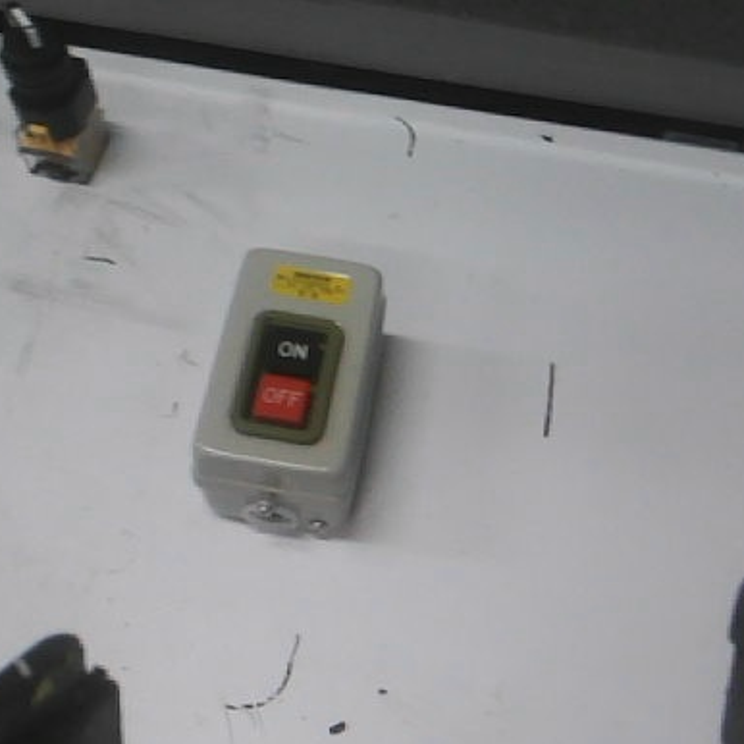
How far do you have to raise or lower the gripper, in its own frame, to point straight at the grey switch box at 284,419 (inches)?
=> down by 1.5 in
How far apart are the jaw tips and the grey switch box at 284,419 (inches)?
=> 8.6 in
